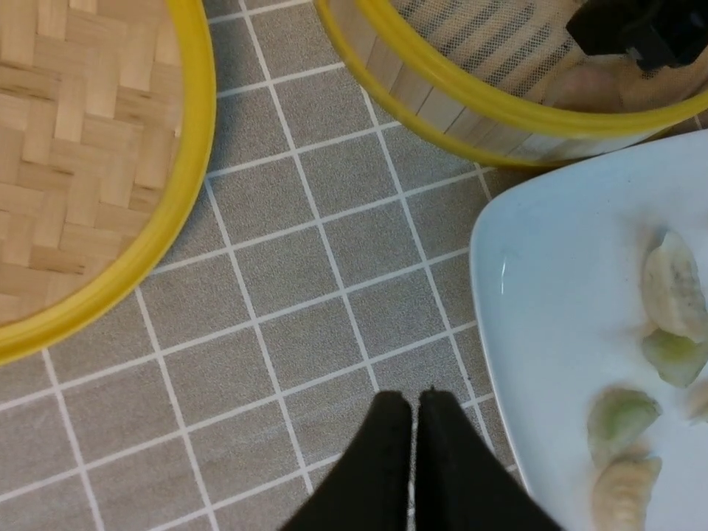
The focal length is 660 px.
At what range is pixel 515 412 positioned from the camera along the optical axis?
336 mm

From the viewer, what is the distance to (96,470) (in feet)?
1.060

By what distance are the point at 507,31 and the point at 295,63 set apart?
11.5 centimetres

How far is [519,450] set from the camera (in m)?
0.328

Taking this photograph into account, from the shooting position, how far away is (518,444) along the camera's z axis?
1.079 ft

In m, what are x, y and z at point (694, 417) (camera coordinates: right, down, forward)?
(0.187, 0.084, 0.354)

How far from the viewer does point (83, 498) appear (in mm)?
320

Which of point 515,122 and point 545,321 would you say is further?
point 545,321

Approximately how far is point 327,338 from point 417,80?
0.449 ft

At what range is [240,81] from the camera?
362 mm

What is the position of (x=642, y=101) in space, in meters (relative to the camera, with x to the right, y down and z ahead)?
(0.158, -0.090, 0.356)

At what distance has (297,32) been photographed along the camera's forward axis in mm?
370

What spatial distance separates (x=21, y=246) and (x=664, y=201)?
0.338m

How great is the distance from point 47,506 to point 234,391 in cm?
9.6

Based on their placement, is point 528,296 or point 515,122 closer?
point 515,122

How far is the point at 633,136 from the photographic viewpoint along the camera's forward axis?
0.327 meters

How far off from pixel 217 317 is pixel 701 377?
26.6 centimetres

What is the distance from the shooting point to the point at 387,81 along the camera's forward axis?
0.344 m

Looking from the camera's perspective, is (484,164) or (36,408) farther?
(484,164)

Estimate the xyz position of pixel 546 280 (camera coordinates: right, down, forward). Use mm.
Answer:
(105, 8, 356)

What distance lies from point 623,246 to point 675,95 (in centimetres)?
8.7
